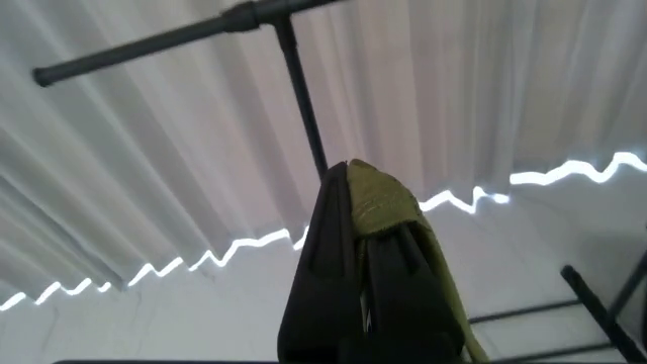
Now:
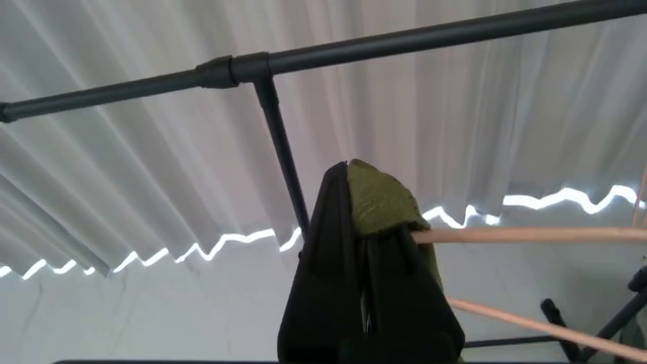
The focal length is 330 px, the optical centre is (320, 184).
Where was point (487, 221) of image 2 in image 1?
[497, 201]
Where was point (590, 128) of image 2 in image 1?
[586, 97]
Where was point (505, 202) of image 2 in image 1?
[513, 181]
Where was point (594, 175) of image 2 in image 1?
[597, 143]
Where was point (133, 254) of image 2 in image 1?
[148, 266]
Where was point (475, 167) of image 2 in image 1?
[479, 145]
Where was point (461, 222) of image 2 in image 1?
[470, 204]
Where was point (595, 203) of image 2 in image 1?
[601, 171]
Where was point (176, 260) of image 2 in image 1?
[190, 268]
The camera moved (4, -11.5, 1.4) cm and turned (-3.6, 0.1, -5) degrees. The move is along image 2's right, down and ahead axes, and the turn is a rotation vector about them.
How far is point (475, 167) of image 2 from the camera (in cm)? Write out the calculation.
Same point in image 1: (479, 145)
Lens distortion: small
With the camera's turn undone = (479, 145) rotated by (3.6, -0.1, 5) degrees = (483, 138)
Shift in y = 138 - 167 = -29 px
Pixels from centre = 138 - 184 = -46 px
Depth = (focal length × move down - pixels from centre × move ahead) / shift = (330 × (-11.5) - (-46) × 1.4) / (-29) = (-3795 - (-64.4)) / (-29) = -3730.6 / (-29) = 128.6 cm
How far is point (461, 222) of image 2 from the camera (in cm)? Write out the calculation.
Same point in image 1: (470, 204)
Lens distortion: small
With the camera's turn undone = (470, 204) rotated by (3.6, -0.1, 5) degrees = (467, 196)
Shift in y = 196 - 222 = -26 px
Pixels from centre = 196 - 184 = 12 px
Depth = (focal length × move down - pixels from centre × move ahead) / shift = (330 × (-11.5) - 12 × 1.4) / (-26) = (-3795 - 16.8) / (-26) = -3811.8 / (-26) = 146.6 cm
